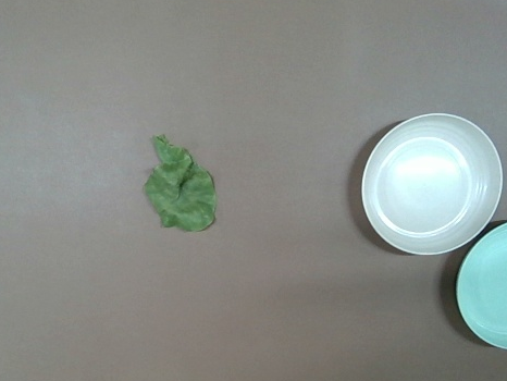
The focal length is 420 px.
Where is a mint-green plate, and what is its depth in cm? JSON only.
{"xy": [504, 271], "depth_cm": 62.7}
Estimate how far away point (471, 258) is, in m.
0.617
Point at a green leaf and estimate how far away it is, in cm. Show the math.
Pixel: (181, 192)
Opposite edges: (175, 226), (188, 153)
Span in the image = sqrt((188 - 175)^2 + (226 - 153)^2) = 74 px
Actual span: about 10.7 cm
Distance = focal length * actual span / span in the image = 420 * 10.7 / 74 = 60.7 cm
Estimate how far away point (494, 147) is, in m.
0.605
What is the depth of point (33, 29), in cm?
59.2
